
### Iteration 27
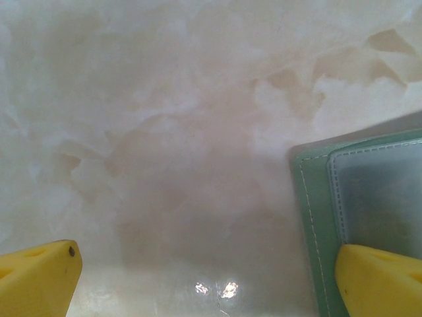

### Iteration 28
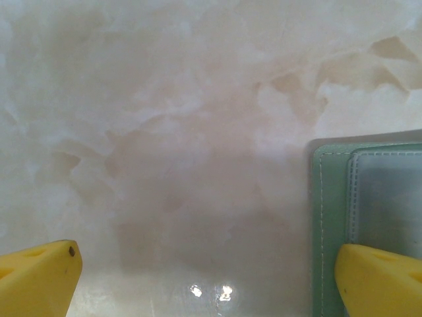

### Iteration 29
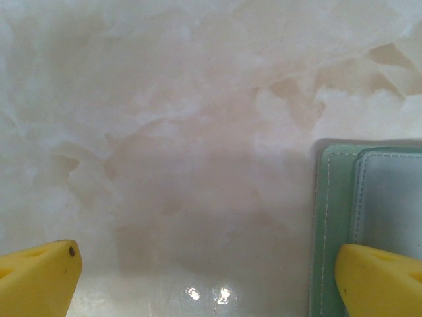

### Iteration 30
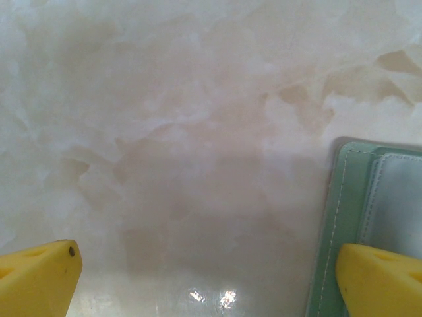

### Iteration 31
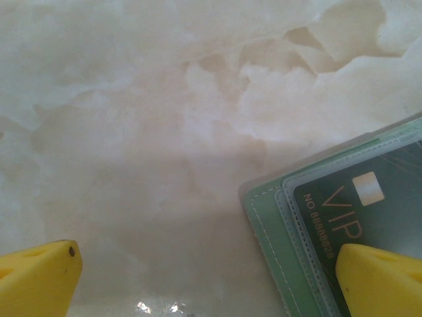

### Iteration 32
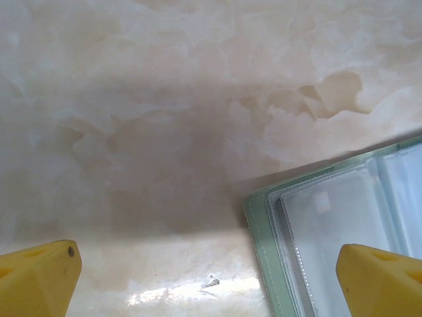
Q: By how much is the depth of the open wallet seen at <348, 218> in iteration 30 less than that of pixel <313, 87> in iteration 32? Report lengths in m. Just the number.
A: 0.057
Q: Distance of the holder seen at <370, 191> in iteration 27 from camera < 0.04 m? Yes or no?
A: no
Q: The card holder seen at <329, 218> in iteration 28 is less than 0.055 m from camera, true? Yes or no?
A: no
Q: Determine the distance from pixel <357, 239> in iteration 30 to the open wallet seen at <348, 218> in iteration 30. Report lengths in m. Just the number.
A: 0.008
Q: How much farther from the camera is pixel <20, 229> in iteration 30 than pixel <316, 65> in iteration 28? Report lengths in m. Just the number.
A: 0.026
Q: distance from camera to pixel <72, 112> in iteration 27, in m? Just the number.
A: 0.112
